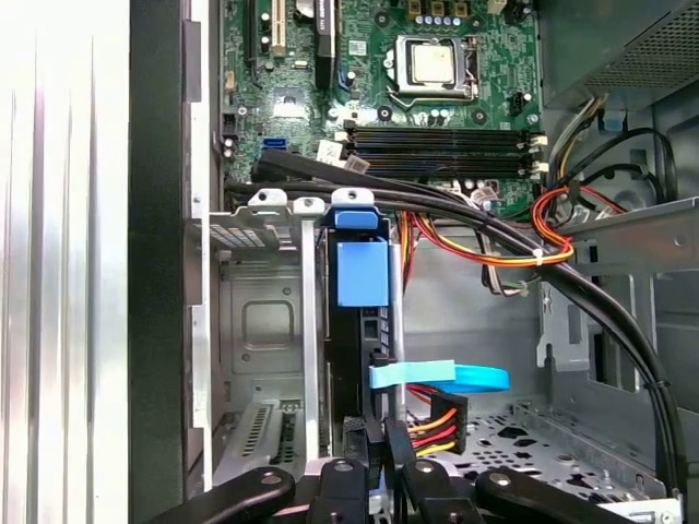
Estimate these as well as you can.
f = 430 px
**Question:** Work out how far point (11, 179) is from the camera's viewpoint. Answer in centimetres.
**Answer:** 31.4 cm

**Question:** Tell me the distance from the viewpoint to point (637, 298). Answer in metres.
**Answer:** 0.247 m

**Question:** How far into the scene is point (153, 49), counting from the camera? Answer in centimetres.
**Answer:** 15.7 cm

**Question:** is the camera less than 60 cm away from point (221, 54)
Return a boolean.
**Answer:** True

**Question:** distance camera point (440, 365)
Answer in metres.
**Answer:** 0.172 m

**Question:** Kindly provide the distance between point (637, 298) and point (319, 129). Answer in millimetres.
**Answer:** 237 mm

